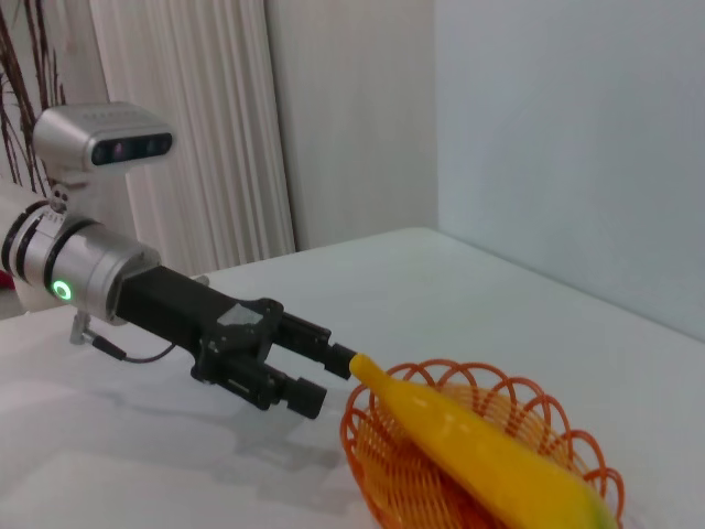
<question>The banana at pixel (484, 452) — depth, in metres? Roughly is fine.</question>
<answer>It's 0.34 metres away.</answer>
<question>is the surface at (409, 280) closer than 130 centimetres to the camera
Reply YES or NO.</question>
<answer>YES</answer>
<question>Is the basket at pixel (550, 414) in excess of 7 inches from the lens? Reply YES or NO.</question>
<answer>YES</answer>
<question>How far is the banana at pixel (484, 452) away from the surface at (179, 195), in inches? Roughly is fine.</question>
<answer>About 78 inches.</answer>
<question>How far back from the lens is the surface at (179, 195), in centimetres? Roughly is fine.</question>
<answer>I'd estimate 219 centimetres.</answer>
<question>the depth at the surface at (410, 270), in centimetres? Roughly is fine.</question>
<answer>Around 73 centimetres.</answer>
